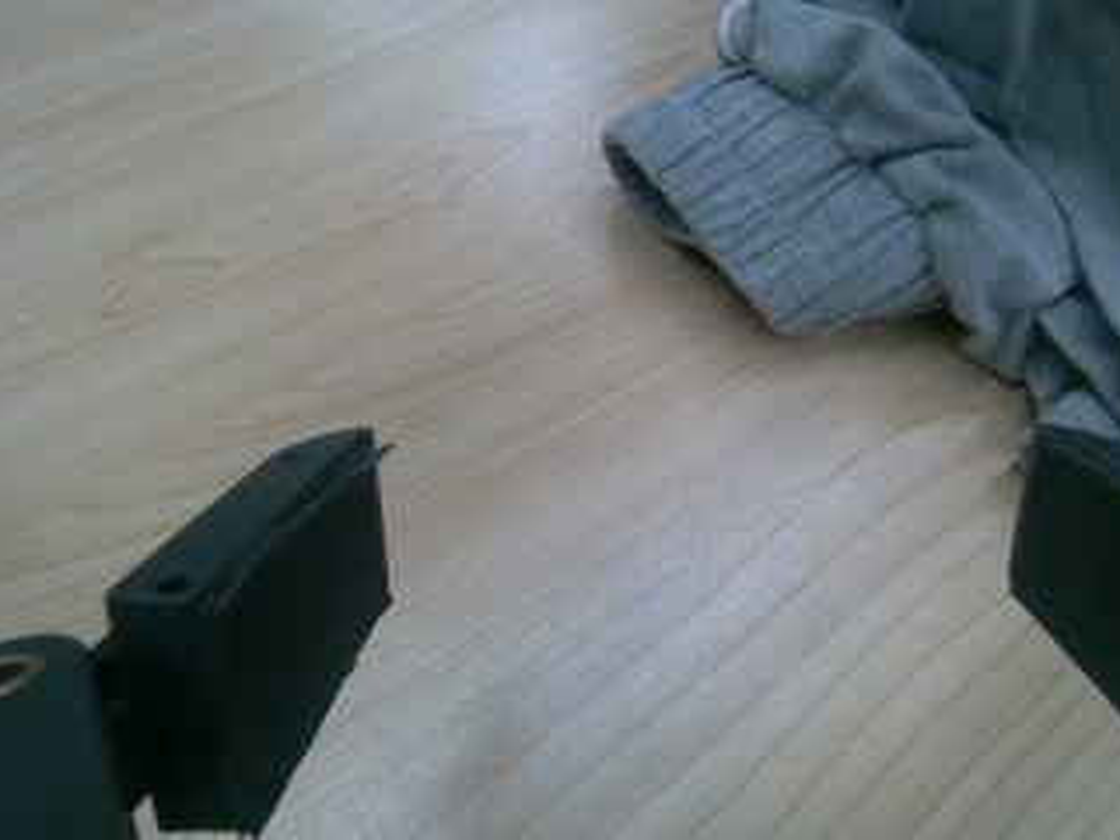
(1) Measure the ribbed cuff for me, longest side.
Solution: I'd put the ribbed cuff at 7.8 cm.
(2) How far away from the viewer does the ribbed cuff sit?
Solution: 19.0 cm or so.
